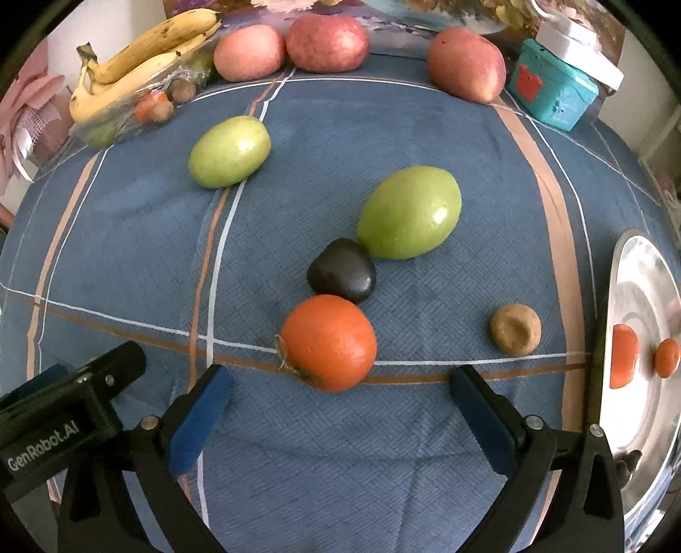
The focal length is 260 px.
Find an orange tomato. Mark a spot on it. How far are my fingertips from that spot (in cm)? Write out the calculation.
Where the fingertips would meet: at (341, 364), depth: about 12.9 cm
Orange tomato: at (327, 337), depth: about 8.1 cm
Forward = object depth - fingertip depth = 8.1 - 12.9 = -4.8 cm
Right of the fingertips: about -0.5 cm
Down from the fingertips: about -2.3 cm
Distance = sqrt(forward^2 + right^2 + down^2) = sqrt((-4.8)^2 + (-0.5)^2 + (-2.3)^2) = 5.3 cm
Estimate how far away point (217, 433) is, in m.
0.097
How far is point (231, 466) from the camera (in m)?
0.092
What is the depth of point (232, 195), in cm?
13.4
